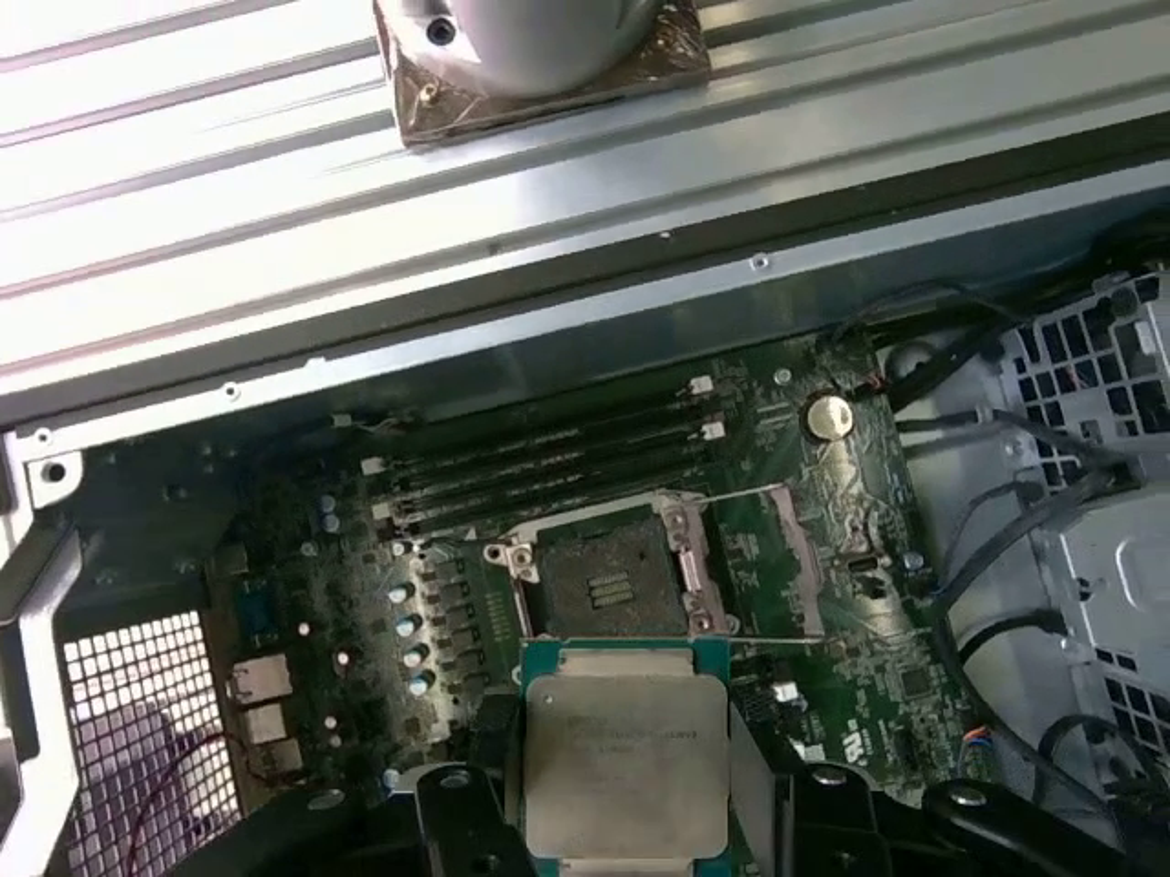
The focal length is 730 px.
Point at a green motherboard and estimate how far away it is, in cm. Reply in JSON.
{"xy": [724, 494], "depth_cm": 32.6}
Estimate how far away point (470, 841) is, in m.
0.093
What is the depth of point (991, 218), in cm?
18.3
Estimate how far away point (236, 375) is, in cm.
18.4
